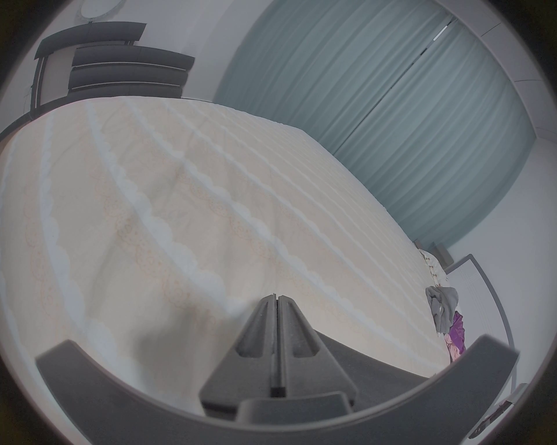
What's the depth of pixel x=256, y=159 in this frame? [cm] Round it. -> around 26cm
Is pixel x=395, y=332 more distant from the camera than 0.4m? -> no
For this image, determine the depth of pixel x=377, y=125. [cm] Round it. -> around 102cm
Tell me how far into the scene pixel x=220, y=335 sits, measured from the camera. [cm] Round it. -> around 8cm
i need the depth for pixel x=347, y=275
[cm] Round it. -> around 20cm
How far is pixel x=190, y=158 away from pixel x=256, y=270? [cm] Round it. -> around 16cm
